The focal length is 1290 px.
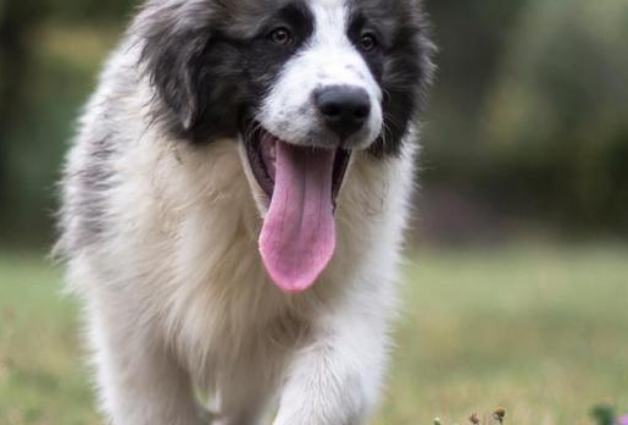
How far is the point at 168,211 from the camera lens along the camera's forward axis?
3717mm

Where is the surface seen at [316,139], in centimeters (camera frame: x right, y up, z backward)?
(1, 19, -339)

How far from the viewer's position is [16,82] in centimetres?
2344

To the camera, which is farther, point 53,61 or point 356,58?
point 53,61

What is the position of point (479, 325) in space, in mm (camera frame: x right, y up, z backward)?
(1264, -860, -9805)

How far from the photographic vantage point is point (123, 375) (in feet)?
12.8

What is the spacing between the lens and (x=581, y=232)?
88.0 ft

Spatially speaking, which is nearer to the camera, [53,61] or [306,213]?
[306,213]

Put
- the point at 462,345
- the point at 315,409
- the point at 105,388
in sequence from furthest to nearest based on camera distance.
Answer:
the point at 462,345 > the point at 105,388 > the point at 315,409

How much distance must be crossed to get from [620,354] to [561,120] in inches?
736

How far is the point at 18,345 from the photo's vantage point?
804 cm

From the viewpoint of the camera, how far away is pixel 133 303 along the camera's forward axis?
12.5ft

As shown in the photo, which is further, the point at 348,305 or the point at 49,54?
the point at 49,54

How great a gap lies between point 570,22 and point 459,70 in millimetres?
7081

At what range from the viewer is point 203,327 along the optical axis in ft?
12.2

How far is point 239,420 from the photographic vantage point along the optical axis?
14.7 feet

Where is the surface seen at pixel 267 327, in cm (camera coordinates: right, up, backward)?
(-13, -33, -377)

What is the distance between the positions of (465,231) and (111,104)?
23968 mm

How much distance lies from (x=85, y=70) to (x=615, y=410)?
58.8 ft

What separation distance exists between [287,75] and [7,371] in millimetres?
3179

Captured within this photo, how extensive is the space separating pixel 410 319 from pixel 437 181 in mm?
18984

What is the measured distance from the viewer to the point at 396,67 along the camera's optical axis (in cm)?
382

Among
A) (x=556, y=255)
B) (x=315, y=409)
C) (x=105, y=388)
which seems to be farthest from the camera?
(x=556, y=255)
